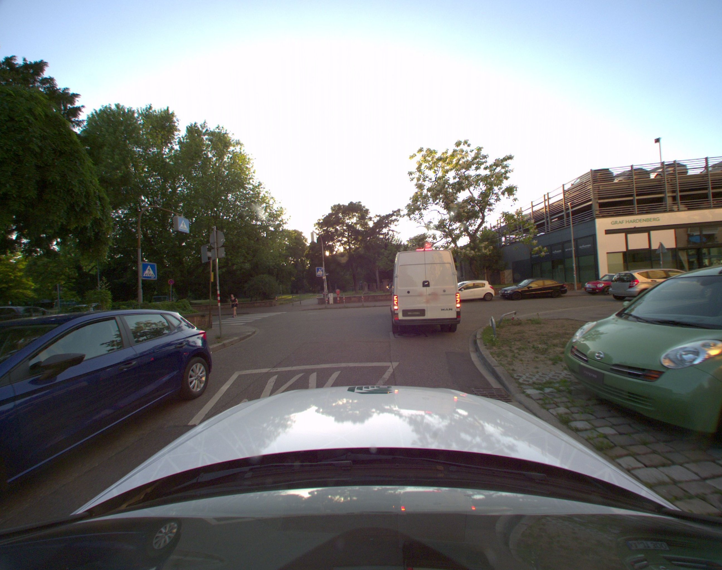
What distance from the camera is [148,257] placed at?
25.4 meters

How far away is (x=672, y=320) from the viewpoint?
2953mm

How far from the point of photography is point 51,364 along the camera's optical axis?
2.24m

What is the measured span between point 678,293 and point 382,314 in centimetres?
1174

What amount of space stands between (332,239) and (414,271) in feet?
109

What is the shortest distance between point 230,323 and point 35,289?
33.9 meters

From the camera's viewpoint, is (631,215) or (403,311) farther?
(631,215)

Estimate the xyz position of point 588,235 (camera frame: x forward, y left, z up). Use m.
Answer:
(22.76, -18.76, 4.01)

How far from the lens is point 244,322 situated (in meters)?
15.5

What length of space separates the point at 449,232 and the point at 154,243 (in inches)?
1066

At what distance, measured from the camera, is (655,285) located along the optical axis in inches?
143

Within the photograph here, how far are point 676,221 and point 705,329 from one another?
28508 mm

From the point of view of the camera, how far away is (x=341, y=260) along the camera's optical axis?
41878 mm

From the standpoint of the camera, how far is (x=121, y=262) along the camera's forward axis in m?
27.6

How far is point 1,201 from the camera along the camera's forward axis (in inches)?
192

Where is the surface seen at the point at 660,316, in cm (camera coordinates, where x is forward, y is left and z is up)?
(312, -339, -37)

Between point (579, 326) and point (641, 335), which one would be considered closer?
point (641, 335)

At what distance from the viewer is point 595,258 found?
72.6 feet

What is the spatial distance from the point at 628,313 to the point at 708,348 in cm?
125

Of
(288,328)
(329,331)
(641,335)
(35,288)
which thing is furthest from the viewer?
(35,288)

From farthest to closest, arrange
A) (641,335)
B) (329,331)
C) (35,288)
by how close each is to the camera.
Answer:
(35,288)
(329,331)
(641,335)

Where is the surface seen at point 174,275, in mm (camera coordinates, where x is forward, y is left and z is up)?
(25722, 18233, 712)

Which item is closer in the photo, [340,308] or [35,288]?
[340,308]
